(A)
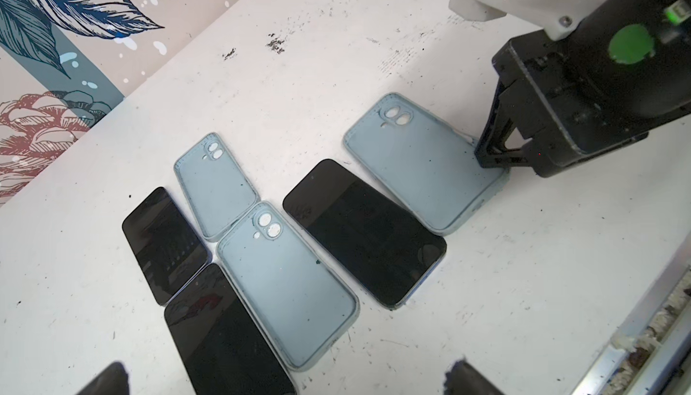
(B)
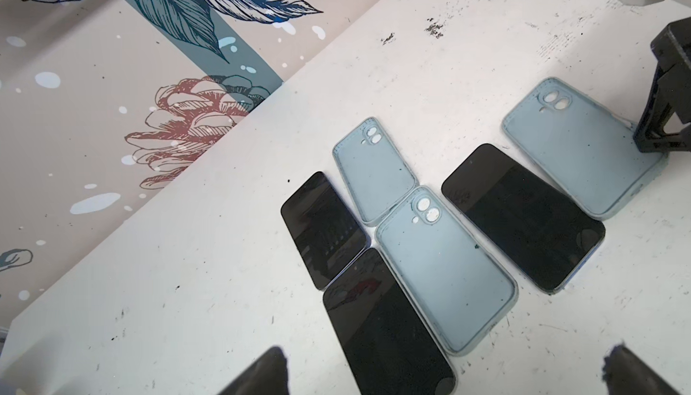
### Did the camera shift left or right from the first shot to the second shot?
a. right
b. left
b.

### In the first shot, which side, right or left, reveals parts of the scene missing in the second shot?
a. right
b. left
a.

